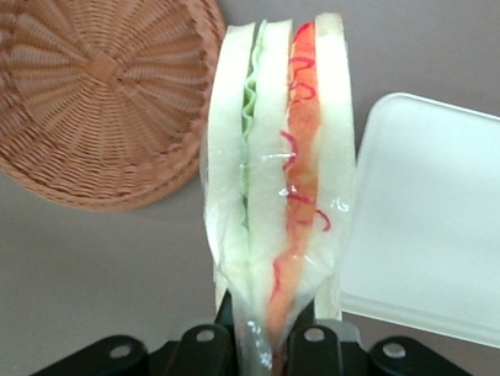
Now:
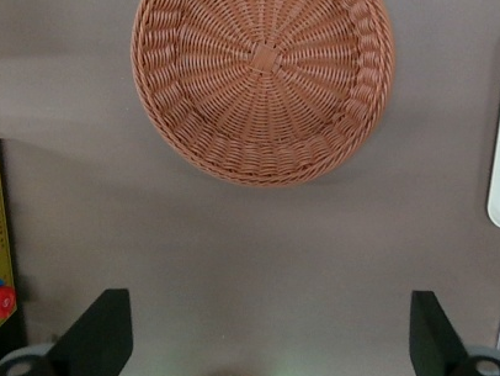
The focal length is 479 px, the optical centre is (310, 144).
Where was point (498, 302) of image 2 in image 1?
out of view
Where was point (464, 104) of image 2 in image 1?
hidden
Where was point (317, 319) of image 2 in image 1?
hidden
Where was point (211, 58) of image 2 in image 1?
[48, 55]
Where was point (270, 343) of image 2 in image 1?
out of view
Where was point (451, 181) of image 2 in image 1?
hidden
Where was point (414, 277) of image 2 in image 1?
hidden
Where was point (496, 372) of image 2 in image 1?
on the gripper
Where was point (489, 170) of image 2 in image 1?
hidden
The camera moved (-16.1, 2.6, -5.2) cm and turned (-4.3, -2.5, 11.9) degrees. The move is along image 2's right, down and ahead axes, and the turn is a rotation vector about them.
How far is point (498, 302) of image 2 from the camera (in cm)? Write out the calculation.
Same point in image 1: out of view, so can't triangulate
Estimated depth ≈ 67.0 cm
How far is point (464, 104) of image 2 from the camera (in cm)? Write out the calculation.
Same point in image 1: hidden, so can't triangulate
Estimated depth ≈ 59.2 cm
